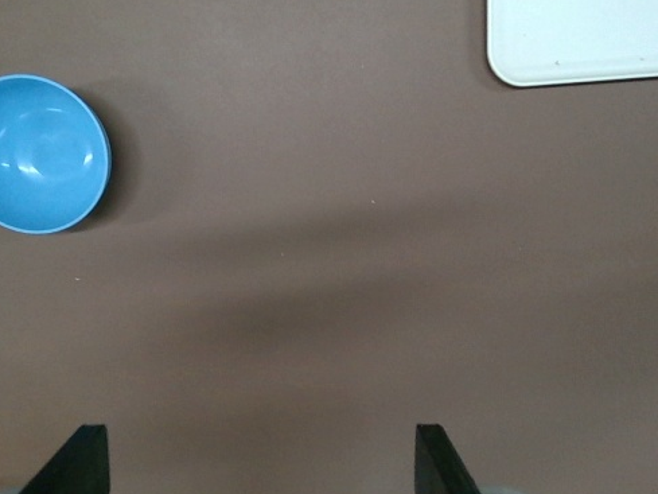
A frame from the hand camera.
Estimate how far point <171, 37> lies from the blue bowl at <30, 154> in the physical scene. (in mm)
169 millimeters.
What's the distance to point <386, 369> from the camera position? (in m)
0.545 meters.
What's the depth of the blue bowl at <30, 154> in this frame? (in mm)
460 millimeters.
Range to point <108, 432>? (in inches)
21.3 inches.
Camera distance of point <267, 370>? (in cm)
53.6 centimeters.
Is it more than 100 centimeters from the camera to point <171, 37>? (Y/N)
N.
